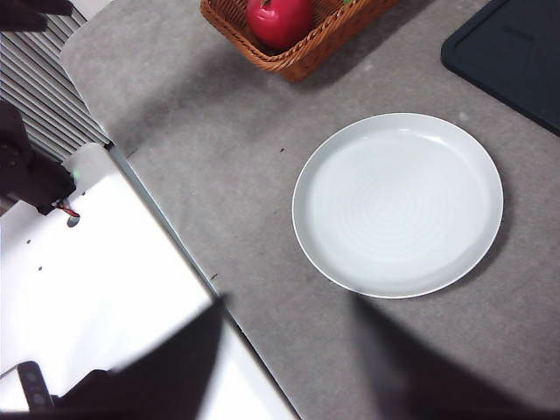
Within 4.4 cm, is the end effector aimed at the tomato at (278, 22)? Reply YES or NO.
NO
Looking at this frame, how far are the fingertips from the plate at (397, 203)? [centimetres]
27.4 cm
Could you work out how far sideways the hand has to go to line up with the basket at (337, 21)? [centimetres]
Right by 5.2 cm
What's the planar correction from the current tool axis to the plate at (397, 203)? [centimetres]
Right by 10.5 cm; down by 5.9 cm
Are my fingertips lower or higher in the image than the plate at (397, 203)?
Lower
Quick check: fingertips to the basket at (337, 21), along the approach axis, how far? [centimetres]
34.8 cm
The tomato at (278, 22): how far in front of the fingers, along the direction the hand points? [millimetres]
382 mm
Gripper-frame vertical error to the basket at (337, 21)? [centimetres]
Up by 10.5 cm
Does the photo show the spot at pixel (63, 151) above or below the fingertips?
Above
